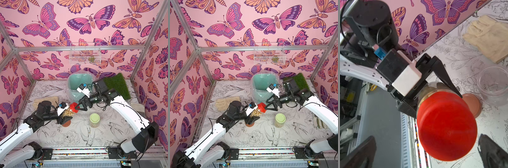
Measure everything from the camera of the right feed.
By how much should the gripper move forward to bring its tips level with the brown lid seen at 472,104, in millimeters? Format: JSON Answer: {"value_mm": 227}
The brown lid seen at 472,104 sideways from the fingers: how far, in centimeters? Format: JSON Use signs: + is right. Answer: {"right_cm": 15.2}
